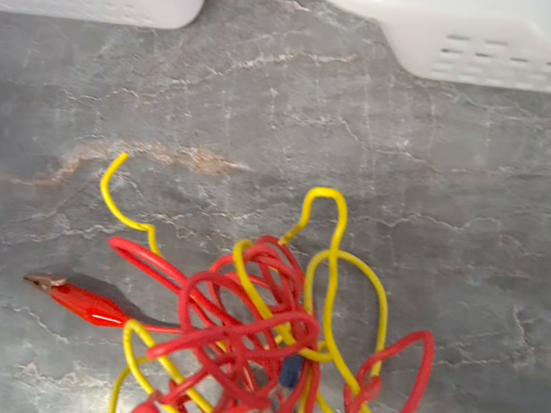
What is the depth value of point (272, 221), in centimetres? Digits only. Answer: 19
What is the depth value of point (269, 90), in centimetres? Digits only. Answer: 20
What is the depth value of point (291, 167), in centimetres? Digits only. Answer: 19
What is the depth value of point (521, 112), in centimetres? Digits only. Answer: 18
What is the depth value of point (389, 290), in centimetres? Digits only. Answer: 17
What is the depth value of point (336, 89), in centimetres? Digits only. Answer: 19
